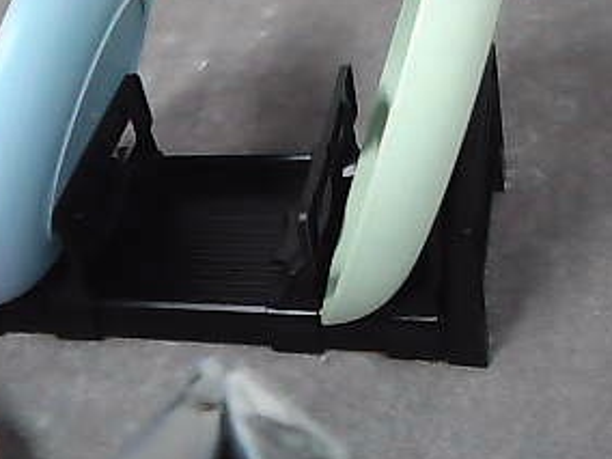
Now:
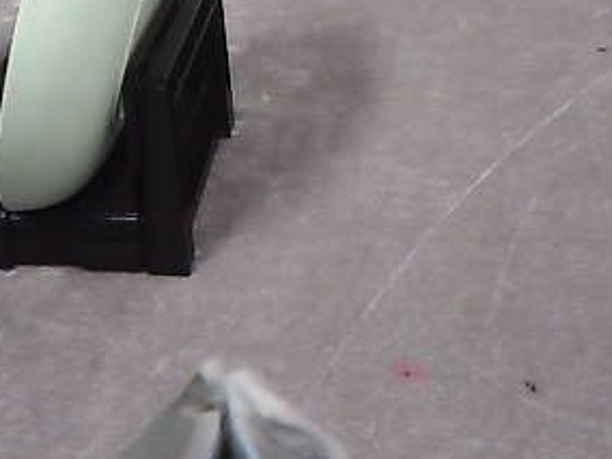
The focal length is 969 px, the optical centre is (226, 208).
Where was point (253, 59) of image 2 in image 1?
[514, 84]
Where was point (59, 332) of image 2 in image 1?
[378, 429]
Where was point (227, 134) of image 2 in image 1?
[500, 188]
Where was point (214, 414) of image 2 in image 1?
on the gripper
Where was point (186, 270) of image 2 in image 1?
[484, 360]
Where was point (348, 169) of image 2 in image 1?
out of view
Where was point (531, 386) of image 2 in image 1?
out of view
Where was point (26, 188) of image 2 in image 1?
[349, 320]
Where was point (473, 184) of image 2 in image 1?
out of view
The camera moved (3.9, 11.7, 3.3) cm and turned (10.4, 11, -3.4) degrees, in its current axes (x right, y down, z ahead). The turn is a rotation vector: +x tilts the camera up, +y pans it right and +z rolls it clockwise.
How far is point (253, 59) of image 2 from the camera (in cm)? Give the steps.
Match in image 1: (514, 84)
Lens distortion: small
With the camera's turn undone = (514, 84) rotated by (-10.4, -11, 3.4) degrees = (320, 274)
Parallax in y = 274 − 59 = 215 px
Pixels from centre = 274 − 208 = 66 px
Depth = (focal length × move down − pixels from centre × move ahead) / parallax = (969 × 11.7 − 66 × 3.3) / 215 = (11337.3 − 217.8) / 215 = 11119.5 / 215 = 51.7 cm
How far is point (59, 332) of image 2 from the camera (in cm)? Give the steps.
Match in image 1: (378, 429)
Lens distortion: small
With the camera's turn undone = (378, 429) rotated by (-10.4, -11, 3.4) degrees = (174, 625)
Parallax in y = 625 − 332 = 293 px
Pixels from centre = 625 − 208 = 417 px
Depth = (focal length × move down − pixels from centre × move ahead) / parallax = (969 × 11.7 − 417 × 3.3) / 293 = (11337.3 − 1376.1) / 293 = 9961.2 / 293 = 34.0 cm
